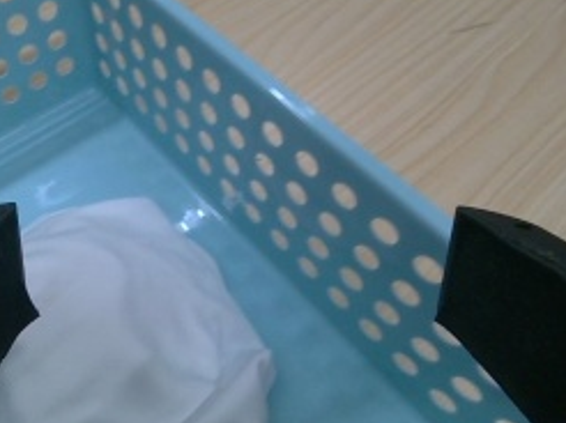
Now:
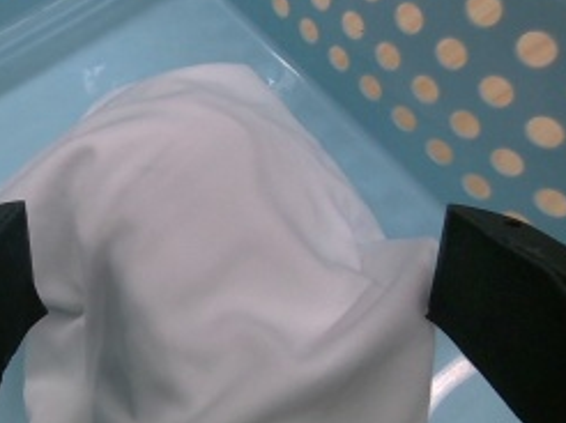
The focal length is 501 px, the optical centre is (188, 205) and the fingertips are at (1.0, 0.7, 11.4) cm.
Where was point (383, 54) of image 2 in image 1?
[254, 189]
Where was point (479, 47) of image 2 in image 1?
[311, 190]
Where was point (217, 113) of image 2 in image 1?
[100, 249]
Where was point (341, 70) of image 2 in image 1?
[231, 198]
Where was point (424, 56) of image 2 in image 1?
[280, 193]
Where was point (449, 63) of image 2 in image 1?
[296, 200]
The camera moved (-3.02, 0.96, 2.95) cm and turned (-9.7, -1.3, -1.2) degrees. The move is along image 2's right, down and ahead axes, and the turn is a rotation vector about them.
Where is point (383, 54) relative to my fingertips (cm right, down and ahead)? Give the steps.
In image 1: (254, 189)
Lens distortion: small
With the camera's turn undone = (254, 189) rotated by (9.7, 1.3, 1.2) degrees = (268, 104)
Parallax in x = 268 - 383 = -115 px
Pixels from centre = 268 - 188 = 80 px
Depth = (focal length * move right - pixels from centre * move ahead) / parallax = (501 * (-3.02) - 80 * 2.95) / (-115) = (-1513.02 - 236) / (-115) = -1749.02 / (-115) = 15.2 cm
Right of the camera = (x - centre x) * depth / focal length = (383 - 188) * 15.2 / 501 = 5.9 cm
Down from the camera = (y - centre y) * depth / focal length = (54 - 205) * 15.2 / 501 = -4.6 cm
Offset = (right, down, depth) - fingertips = (5.9, -4.6, 15.2) - (1.0, 0.7, 11.4) = (4.9, -5.3, 3.8) cm
Between the fingers? no
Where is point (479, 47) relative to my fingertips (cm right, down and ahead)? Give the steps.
In image 1: (311, 190)
Lens distortion: small
With the camera's turn undone = (311, 190) rotated by (9.7, 1.3, 1.2) degrees = (327, 106)
Parallax in x = 327 - 479 = -152 px
Pixels from centre = 327 - 188 = 139 px
Depth = (focal length * move right - pixels from centre * move ahead) / parallax = (501 * (-3.02) - 139 * 2.95) / (-152) = (-1513.02 - 410.05) / (-152) = -1923.07 / (-152) = 12.7 cm
Right of the camera = (x - centre x) * depth / focal length = (479 - 188) * 12.7 / 501 = 7.4 cm
Down from the camera = (y - centre y) * depth / focal length = (47 - 205) * 12.7 / 501 = -4.0 cm
Offset = (right, down, depth) - fingertips = (7.4, -4.0, 12.7) - (1.0, 0.7, 11.4) = (6.4, -4.7, 1.3) cm
Between the fingers? no
